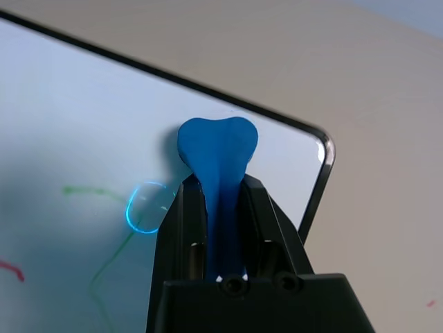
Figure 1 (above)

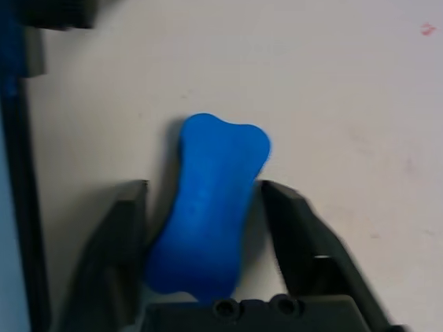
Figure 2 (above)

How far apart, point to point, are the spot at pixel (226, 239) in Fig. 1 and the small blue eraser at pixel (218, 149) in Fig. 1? roughly 4.1 cm
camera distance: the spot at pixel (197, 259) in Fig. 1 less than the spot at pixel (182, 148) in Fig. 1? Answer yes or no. Yes.
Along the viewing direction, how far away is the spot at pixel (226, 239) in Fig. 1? 11.9 cm, roughly.
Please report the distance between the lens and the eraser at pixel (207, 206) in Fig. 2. It's 12.6 cm away.
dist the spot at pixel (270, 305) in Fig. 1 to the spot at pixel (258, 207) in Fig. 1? 4.4 cm or so.
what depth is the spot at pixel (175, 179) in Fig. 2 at About 15.3 cm.
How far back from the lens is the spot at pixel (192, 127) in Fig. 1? The camera is 13.3 cm from the spot at pixel (192, 127) in Fig. 1.
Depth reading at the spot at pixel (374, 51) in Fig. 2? I'd estimate 17.2 cm.
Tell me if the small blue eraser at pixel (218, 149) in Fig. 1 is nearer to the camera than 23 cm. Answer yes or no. Yes.
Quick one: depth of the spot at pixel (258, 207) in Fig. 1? 10.2 cm.
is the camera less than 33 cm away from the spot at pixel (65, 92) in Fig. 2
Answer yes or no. Yes.
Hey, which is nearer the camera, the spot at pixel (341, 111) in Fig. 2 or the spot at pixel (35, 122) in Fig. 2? The spot at pixel (35, 122) in Fig. 2 is closer.
